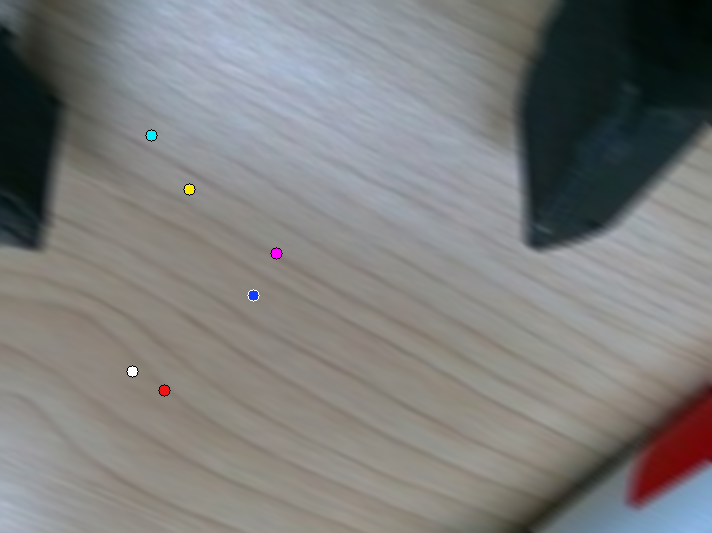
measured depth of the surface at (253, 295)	4.8 inches
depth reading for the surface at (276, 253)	4.7 inches
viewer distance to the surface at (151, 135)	4.2 inches
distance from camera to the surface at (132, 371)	5.2 inches
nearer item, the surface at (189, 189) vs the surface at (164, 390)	the surface at (189, 189)
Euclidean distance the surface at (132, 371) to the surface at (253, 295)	1.2 inches
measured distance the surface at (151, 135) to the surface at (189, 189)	0.4 inches
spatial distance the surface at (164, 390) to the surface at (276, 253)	1.5 inches
